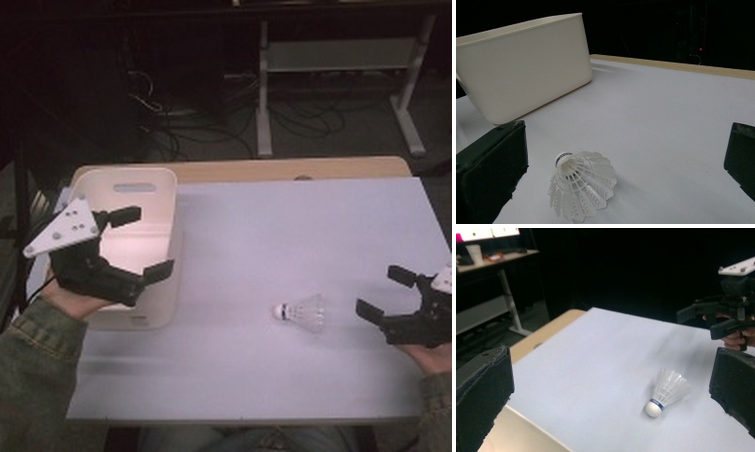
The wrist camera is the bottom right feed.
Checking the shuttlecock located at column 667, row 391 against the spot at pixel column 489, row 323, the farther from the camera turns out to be the spot at pixel column 489, row 323.
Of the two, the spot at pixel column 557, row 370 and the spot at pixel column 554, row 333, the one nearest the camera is the spot at pixel column 557, row 370.
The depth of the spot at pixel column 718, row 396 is 8.8 cm.
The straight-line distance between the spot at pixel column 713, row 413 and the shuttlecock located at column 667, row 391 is 8.5 cm.
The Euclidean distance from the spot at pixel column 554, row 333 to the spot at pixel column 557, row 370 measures 21.3 cm.
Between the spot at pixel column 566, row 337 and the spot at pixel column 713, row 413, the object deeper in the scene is the spot at pixel column 566, row 337.
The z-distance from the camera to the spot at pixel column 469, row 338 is 200.4 cm.
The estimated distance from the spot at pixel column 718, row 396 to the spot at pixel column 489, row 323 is 252.8 cm.
